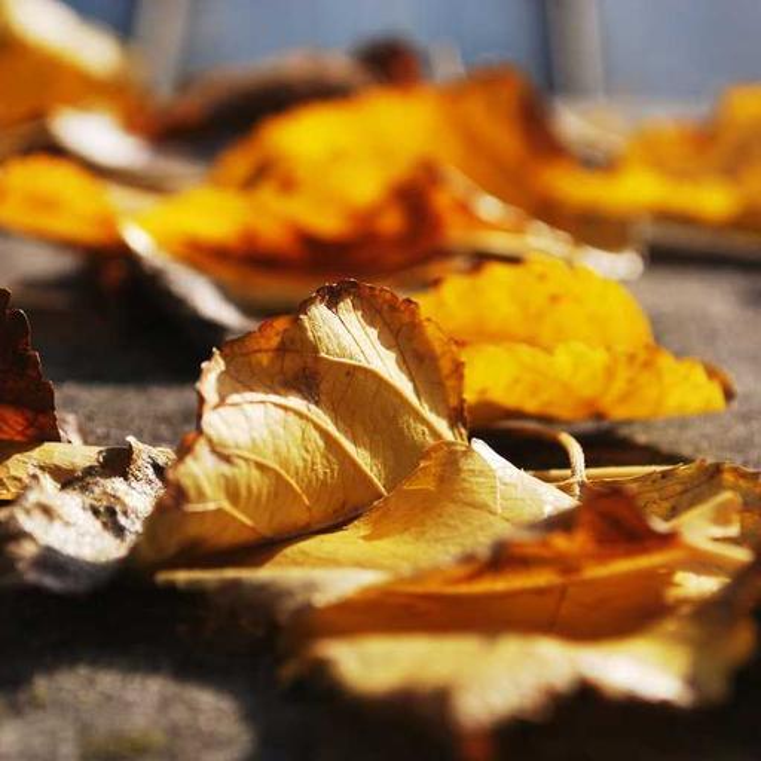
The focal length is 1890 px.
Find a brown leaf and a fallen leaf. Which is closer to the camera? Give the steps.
Brown leaf: pixel (385, 534), depth ≈ 21.8 cm
Fallen leaf: pixel (372, 185), depth ≈ 38.5 cm
Depths: 21.8 < 38.5
Closer to the camera: brown leaf
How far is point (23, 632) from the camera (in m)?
0.211
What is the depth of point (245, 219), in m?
0.355
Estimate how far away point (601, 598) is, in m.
0.205
